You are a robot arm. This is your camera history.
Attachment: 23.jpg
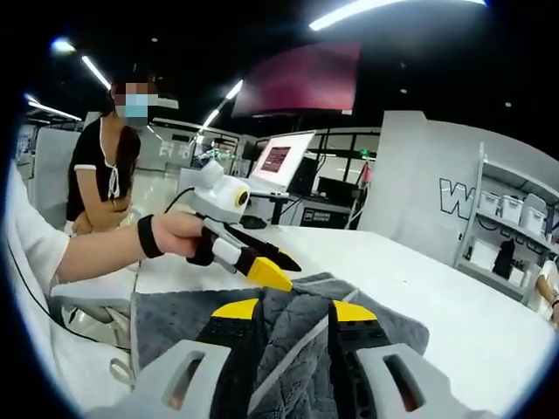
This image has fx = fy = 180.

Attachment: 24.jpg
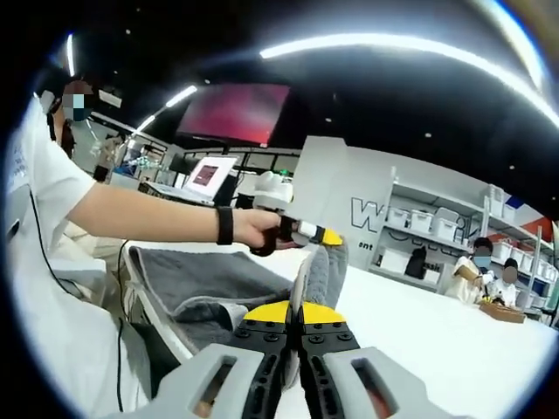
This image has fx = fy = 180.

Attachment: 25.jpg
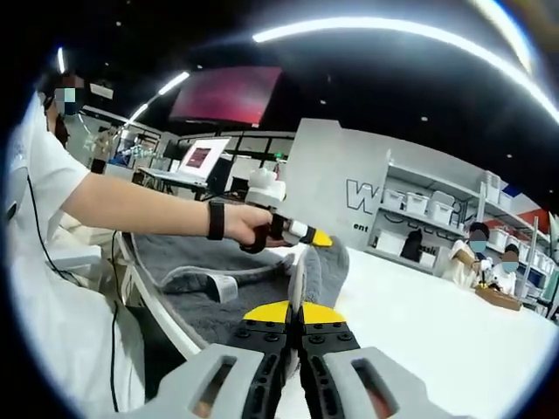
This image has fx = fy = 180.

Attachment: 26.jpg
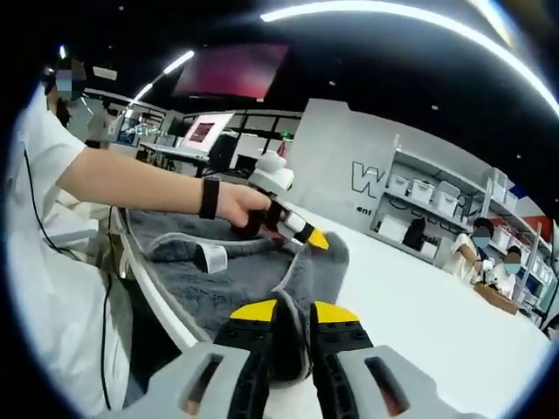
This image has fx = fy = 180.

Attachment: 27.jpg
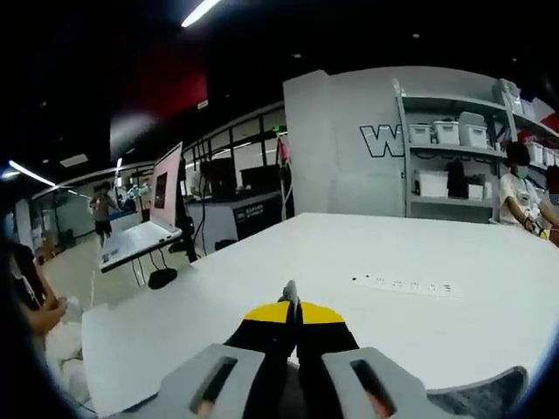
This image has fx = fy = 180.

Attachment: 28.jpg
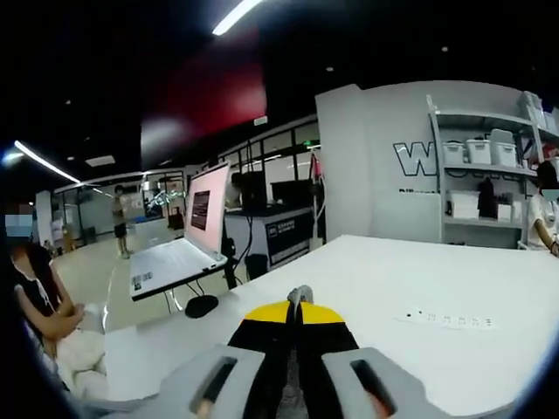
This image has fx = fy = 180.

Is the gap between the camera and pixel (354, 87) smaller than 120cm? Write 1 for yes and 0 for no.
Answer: 0
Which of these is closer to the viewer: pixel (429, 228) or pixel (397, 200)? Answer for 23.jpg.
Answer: pixel (429, 228)
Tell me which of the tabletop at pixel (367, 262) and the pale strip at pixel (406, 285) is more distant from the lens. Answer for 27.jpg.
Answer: tabletop
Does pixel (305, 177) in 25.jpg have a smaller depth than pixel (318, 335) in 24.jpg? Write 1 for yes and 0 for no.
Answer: 0
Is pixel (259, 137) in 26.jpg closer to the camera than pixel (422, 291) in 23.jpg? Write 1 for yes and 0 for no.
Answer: 0
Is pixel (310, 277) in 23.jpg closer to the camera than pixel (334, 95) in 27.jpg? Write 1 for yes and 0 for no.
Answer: 1
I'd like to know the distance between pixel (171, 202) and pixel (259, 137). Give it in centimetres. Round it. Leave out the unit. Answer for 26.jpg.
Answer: 432
